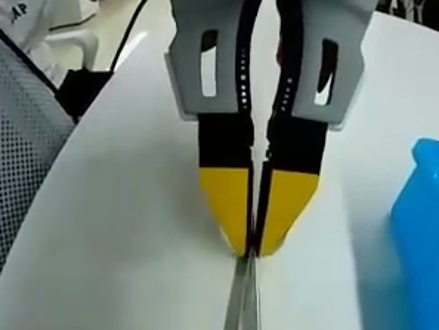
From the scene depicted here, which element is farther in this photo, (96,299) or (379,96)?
(379,96)

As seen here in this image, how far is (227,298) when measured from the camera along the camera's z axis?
133 millimetres

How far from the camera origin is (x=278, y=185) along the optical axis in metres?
0.129

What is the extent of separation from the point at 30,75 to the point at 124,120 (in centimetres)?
8.5

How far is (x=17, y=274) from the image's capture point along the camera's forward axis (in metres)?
0.138

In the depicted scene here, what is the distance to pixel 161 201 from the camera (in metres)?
0.175

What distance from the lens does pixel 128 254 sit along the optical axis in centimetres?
15.0

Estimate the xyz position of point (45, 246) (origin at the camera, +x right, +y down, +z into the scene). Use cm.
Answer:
(-9.9, 4.1, 15.2)

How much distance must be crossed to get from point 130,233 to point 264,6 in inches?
17.62

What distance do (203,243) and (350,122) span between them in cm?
15.9

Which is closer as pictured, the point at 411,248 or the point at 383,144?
the point at 411,248

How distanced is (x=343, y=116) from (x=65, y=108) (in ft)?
0.710

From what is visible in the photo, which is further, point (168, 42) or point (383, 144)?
point (168, 42)

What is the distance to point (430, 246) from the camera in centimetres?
11.7

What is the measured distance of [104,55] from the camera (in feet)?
6.868

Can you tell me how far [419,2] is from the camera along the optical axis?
64.82 inches

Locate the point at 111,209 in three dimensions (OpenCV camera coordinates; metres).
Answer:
(-0.062, 0.024, 0.171)
